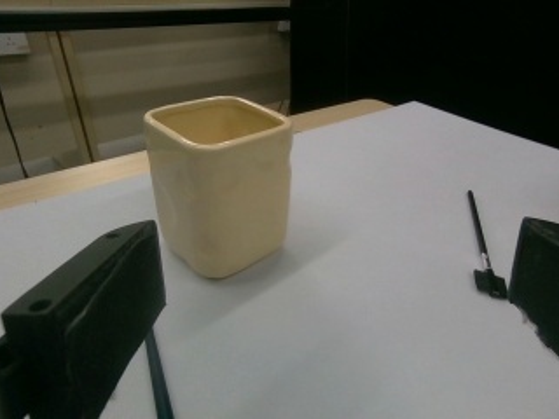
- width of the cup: 9.9 cm
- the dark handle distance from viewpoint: 21.1 cm
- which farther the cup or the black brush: The black brush
